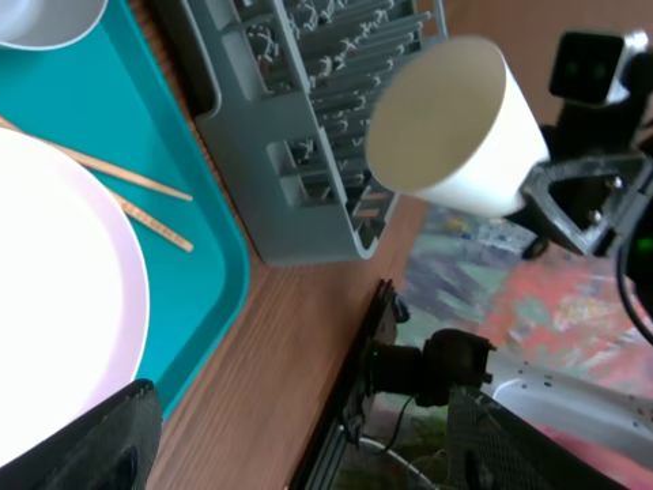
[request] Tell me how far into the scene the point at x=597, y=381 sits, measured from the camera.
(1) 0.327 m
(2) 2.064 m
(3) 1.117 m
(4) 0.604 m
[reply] (3) 1.117 m
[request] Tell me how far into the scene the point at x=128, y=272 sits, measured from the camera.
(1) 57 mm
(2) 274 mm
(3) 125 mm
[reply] (2) 274 mm
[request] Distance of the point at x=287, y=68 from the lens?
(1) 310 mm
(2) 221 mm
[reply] (1) 310 mm
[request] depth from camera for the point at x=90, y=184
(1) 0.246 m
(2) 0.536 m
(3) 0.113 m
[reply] (1) 0.246 m
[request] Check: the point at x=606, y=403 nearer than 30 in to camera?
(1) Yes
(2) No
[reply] (1) Yes
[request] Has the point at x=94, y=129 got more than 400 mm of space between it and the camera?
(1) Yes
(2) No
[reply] (2) No
